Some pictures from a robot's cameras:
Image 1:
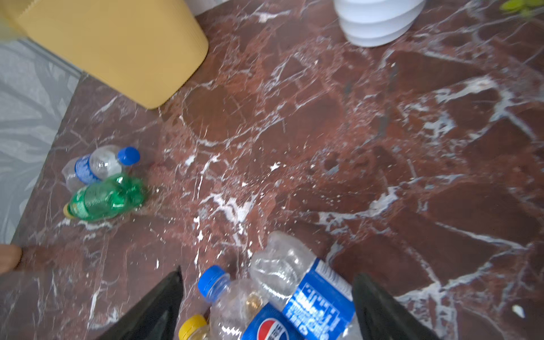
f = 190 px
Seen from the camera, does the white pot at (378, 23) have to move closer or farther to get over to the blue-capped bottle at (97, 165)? Farther
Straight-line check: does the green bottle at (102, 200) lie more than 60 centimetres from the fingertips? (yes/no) No
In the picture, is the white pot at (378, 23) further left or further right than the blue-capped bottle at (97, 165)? Right
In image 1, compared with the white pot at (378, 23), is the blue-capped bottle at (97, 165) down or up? Down
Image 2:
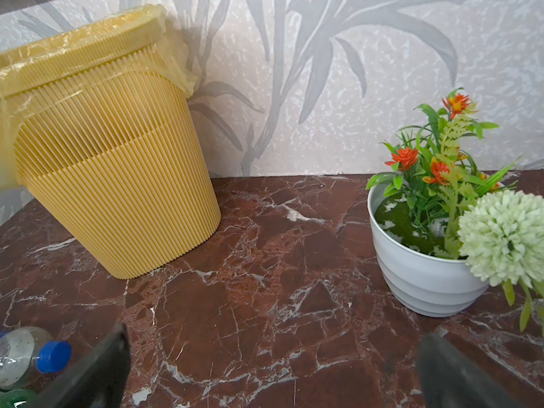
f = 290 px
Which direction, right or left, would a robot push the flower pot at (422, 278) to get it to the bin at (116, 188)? Left
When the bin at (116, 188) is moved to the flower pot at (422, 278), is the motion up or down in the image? Down
